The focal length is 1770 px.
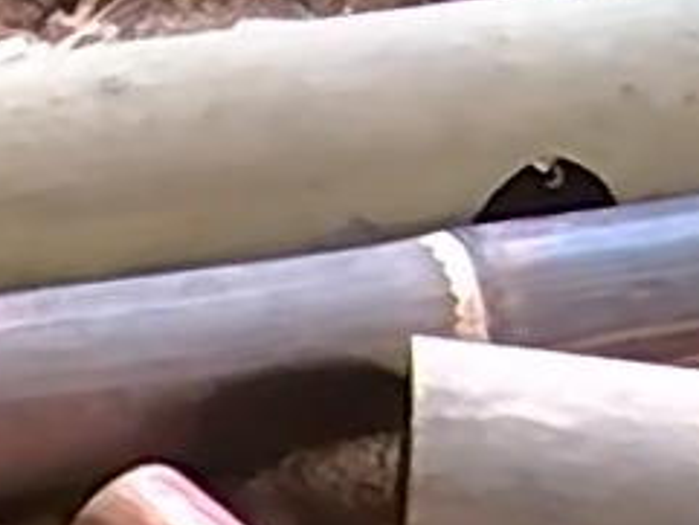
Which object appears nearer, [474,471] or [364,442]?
[474,471]

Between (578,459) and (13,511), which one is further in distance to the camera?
(13,511)

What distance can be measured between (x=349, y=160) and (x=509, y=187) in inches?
2.12

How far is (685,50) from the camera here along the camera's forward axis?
0.571m

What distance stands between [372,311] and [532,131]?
0.272 ft

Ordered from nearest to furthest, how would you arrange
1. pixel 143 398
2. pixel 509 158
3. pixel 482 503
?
pixel 482 503
pixel 143 398
pixel 509 158

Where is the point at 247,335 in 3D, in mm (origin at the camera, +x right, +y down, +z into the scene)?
(-29, 21, 514)

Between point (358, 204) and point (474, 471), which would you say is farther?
point (358, 204)

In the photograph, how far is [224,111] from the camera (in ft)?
1.798

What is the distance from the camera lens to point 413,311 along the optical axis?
20.62 inches

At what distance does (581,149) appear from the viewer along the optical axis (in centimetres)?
56.7

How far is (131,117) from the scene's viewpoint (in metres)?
0.540

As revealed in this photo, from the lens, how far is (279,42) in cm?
56.6

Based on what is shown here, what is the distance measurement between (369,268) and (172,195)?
0.209 ft

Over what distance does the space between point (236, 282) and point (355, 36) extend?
0.096 m

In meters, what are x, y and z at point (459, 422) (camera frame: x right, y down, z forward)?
(0.028, 0.041, 0.457)

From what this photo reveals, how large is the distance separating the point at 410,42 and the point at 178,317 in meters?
0.124

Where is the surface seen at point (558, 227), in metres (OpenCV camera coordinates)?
(0.064, -0.011, 0.545)

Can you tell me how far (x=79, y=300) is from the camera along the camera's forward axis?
51.7cm

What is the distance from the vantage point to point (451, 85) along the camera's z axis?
0.560 meters

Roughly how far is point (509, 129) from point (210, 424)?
0.431 ft

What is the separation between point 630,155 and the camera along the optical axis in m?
0.572

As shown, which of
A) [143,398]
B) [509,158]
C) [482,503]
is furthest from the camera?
[509,158]
